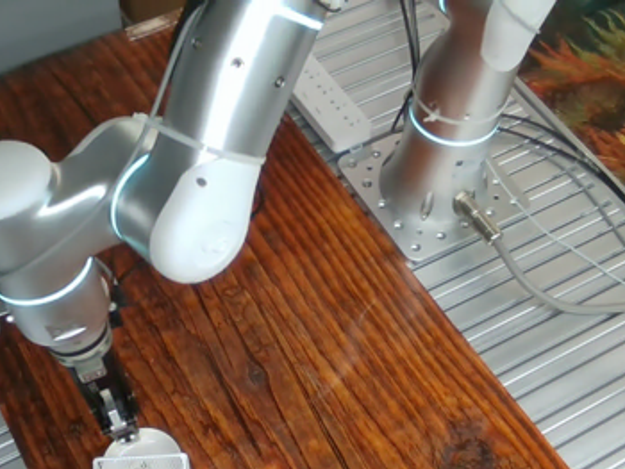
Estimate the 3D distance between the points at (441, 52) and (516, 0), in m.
0.13
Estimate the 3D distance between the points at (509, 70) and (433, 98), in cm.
10.0
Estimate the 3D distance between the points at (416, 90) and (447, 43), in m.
0.10
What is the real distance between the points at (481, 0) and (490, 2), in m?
0.01
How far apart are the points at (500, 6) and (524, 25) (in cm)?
5.5
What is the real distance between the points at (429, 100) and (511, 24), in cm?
17.0
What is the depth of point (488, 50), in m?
0.96
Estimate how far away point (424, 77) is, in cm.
106.5
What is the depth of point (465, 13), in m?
0.94
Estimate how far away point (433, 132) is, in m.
1.11
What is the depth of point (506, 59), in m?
0.99
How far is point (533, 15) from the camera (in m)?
0.94
